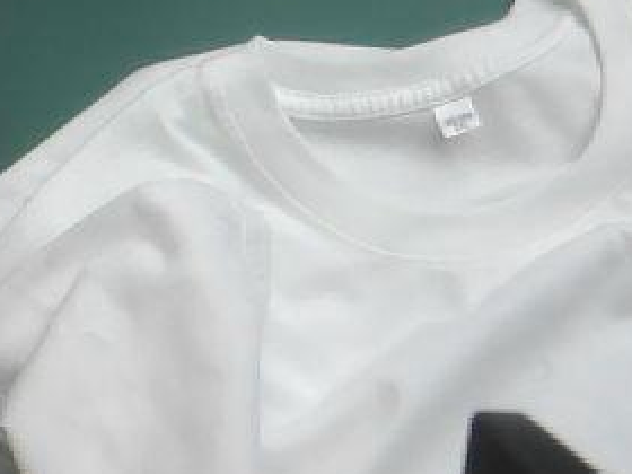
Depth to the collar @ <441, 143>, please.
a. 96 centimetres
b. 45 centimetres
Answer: b
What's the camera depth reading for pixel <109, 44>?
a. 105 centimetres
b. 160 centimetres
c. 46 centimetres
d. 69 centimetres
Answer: c
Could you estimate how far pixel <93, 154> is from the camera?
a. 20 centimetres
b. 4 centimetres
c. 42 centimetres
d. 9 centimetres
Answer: c
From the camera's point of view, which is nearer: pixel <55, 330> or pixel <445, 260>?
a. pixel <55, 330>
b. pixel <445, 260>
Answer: a
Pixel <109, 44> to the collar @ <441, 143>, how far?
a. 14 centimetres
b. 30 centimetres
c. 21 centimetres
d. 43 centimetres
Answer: a
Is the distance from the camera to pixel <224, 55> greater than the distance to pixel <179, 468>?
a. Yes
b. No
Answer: a
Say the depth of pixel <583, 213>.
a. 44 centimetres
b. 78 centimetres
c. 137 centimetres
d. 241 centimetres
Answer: a
